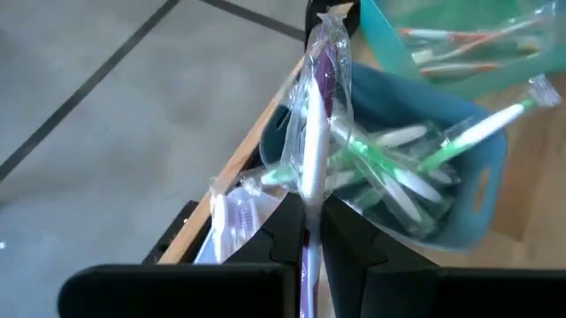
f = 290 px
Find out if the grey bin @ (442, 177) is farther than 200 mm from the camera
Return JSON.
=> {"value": true}
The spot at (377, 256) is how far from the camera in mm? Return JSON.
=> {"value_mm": 62}
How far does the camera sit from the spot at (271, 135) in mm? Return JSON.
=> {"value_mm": 268}
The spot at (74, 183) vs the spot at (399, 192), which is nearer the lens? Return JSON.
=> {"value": "spot at (399, 192)"}
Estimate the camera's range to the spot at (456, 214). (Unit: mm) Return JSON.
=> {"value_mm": 260}
